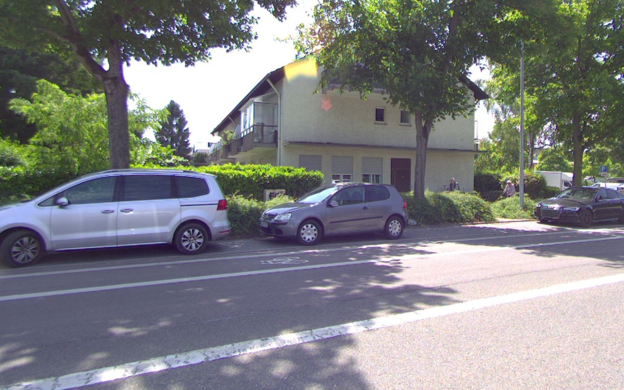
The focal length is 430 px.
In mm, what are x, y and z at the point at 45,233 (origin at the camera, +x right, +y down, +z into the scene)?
(-4746, 647, 7984)

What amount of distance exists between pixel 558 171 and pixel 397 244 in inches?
1986

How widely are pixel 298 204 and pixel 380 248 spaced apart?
7.34 feet

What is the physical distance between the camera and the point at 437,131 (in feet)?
81.4

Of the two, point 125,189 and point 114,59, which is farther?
point 114,59

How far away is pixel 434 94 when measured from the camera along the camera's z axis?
575 inches

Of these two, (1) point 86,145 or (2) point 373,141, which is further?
(2) point 373,141

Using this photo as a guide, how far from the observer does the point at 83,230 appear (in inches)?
324

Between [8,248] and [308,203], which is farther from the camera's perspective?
[308,203]

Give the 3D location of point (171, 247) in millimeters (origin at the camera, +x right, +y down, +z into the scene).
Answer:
(-3020, 1081, 9473)

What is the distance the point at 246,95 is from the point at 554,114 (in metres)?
18.0

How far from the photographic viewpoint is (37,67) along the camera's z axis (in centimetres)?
2528

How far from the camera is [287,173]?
1729cm

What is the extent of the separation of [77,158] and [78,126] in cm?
190

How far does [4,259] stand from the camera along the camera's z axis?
7.71 metres

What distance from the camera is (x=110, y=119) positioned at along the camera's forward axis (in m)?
11.2

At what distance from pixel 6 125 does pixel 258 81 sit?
15.0 m

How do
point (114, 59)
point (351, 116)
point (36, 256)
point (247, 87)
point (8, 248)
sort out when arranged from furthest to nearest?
point (247, 87) → point (351, 116) → point (114, 59) → point (36, 256) → point (8, 248)

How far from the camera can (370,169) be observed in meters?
23.6

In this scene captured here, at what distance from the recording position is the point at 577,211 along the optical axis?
15.4m

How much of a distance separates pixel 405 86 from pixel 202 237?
9.42 m

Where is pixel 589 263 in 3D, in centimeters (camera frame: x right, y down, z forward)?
(478, 114, 710)

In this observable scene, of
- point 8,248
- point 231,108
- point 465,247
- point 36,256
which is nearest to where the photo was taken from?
point 8,248
